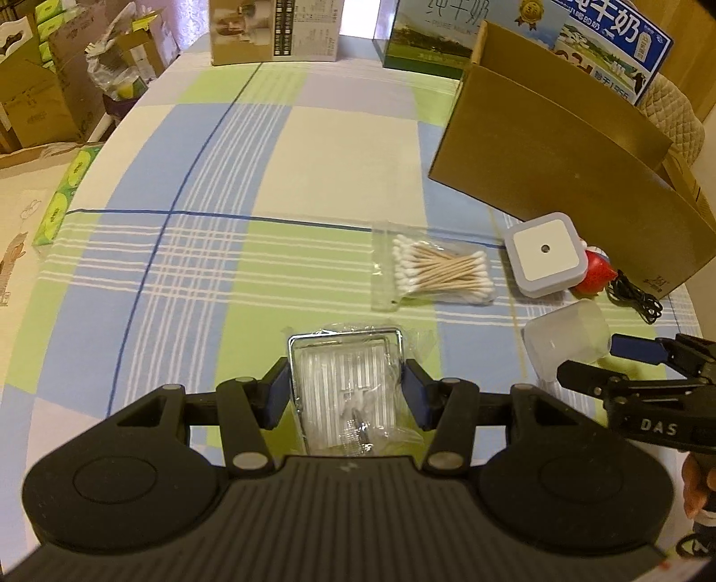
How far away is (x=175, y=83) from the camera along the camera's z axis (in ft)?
1.146

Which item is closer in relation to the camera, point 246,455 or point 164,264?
point 246,455

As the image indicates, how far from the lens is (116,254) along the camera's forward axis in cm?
22.4

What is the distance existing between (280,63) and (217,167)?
23.9cm

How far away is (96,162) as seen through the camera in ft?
0.879

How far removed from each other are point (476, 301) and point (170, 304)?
0.740 feet

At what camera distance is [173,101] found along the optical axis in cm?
32.8

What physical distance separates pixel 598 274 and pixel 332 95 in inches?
13.89

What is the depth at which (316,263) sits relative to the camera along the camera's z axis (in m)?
0.246

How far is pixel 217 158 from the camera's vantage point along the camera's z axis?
0.941 feet

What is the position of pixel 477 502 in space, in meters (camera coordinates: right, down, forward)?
(0.023, 0.039, 0.048)

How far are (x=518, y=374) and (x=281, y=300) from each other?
183mm

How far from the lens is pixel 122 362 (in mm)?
185

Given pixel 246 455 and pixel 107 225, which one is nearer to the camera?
pixel 246 455

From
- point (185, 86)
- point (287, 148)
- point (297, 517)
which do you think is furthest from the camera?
point (185, 86)

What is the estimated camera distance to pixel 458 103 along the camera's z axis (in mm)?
228

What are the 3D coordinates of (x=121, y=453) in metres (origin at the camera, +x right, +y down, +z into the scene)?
(-0.048, 0.036, 0.052)

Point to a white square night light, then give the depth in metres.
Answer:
(545, 252), 0.236 metres
